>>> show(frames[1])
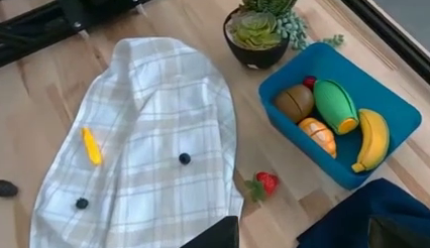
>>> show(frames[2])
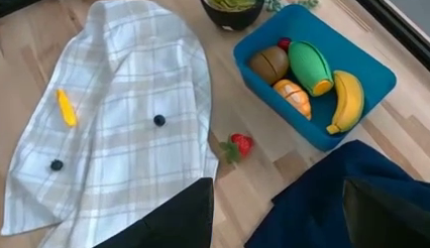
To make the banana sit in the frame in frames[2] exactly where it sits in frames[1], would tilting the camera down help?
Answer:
no
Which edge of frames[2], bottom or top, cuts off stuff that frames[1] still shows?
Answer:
top
